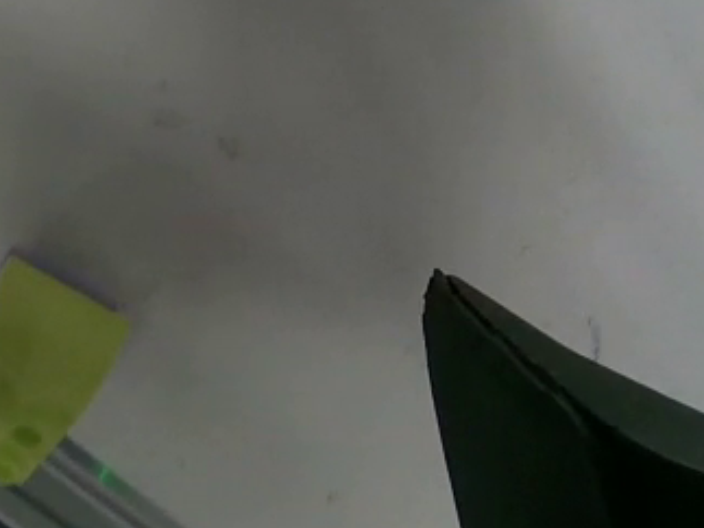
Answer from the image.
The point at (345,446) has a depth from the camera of 0.25 meters.
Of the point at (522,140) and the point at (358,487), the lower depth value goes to the point at (522,140).
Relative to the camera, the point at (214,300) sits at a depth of 0.21 meters.
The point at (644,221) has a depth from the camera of 0.20 meters.
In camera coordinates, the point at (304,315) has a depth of 0.22 meters.
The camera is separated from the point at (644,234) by 0.20 meters.
